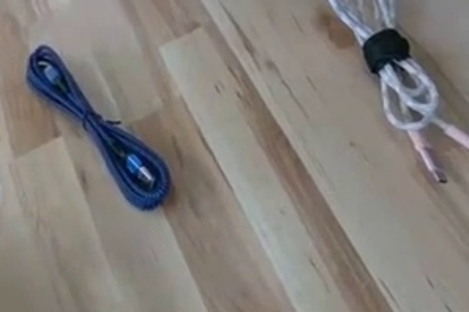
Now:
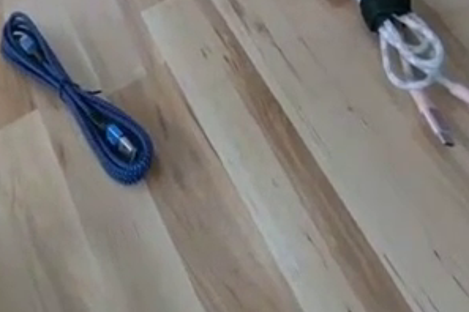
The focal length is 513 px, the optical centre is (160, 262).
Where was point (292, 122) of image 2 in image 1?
[299, 156]
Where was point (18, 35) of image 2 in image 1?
[43, 65]
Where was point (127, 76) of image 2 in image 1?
[145, 107]
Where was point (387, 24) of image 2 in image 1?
[387, 68]
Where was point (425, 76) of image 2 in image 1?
[422, 118]
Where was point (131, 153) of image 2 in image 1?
[150, 182]
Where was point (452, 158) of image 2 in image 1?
[445, 194]
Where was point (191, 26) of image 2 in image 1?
[206, 62]
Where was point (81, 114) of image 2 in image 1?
[103, 143]
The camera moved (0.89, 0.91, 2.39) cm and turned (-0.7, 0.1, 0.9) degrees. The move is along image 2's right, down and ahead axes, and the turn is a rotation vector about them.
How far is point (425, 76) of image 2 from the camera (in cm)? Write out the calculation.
Same point in image 1: (422, 118)
Lens distortion: small
Corrected for the turn = (422, 118) rotated by (0.7, -0.1, -0.9) degrees = (419, 107)
Parallax in y = 107 - 76 = 31 px
Pixels from centre = 107 - 262 = -155 px
Depth = (focal length * move down - pixels from centre * move ahead) / parallax = (513 * 0.91 - (-155) * 2.39) / 31 = (466.83 - (-370.45)) / 31 = 837.28 / 31 = 27.0 cm
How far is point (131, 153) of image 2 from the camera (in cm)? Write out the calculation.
Same point in image 1: (150, 182)
Lens distortion: small
Corrected for the turn = (150, 182) rotated by (0.7, -0.1, -0.9) degrees = (148, 176)
Parallax in y = 176 - 153 = 23 px
Pixels from centre = 176 - 262 = -86 px
Depth = (focal length * move down - pixels from centre * move ahead) / parallax = (513 * 0.91 - (-86) * 2.39) / 23 = (466.83 - (-205.54)) / 23 = 672.37 / 23 = 29.2 cm
